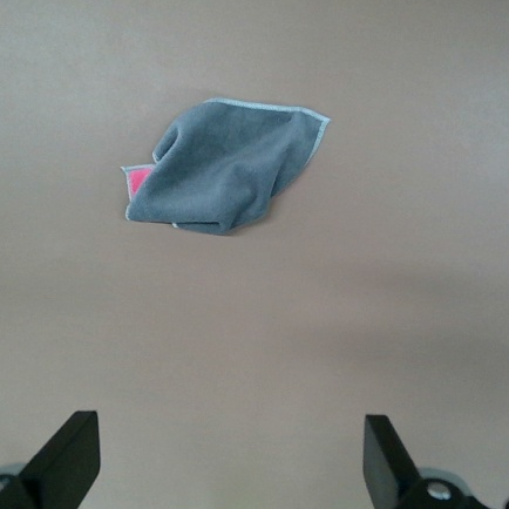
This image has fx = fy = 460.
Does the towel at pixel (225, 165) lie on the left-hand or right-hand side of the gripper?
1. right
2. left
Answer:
2
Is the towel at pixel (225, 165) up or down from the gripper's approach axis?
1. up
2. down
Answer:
1
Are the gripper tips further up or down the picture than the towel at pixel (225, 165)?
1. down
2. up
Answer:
1
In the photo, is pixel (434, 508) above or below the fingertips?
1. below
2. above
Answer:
1
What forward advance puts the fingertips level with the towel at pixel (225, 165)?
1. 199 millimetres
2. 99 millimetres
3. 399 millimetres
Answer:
3
